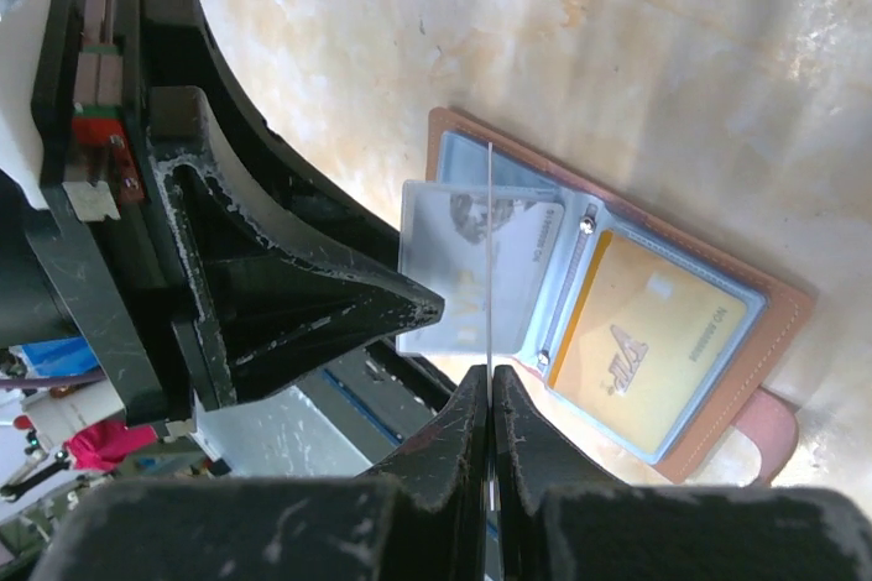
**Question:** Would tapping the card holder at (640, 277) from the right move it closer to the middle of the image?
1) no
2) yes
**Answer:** 2)

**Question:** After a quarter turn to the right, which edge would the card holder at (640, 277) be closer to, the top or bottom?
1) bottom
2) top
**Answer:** 1)

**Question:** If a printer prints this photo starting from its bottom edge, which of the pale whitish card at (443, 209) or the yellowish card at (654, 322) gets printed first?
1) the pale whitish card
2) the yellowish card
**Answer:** 2)

